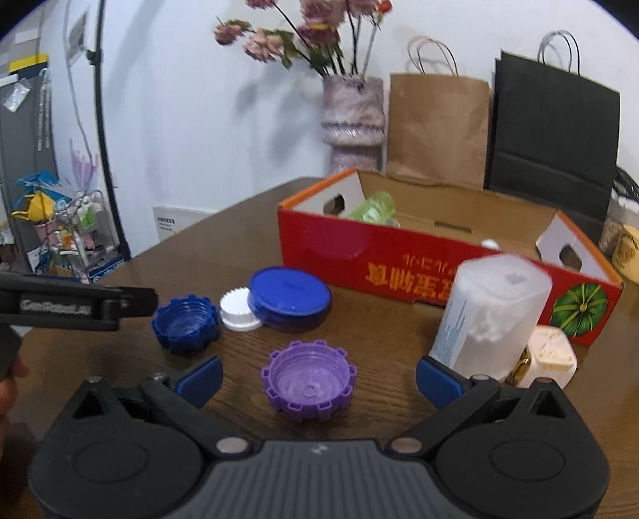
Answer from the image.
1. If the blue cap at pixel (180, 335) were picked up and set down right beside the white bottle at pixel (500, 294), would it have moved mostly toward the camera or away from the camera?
toward the camera
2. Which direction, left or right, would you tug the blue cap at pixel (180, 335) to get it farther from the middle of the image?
left
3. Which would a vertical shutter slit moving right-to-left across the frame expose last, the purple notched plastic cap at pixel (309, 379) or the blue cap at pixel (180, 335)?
the blue cap
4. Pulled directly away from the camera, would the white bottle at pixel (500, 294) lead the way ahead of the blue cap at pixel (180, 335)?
no
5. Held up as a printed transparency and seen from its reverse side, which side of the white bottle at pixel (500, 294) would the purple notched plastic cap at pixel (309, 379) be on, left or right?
right
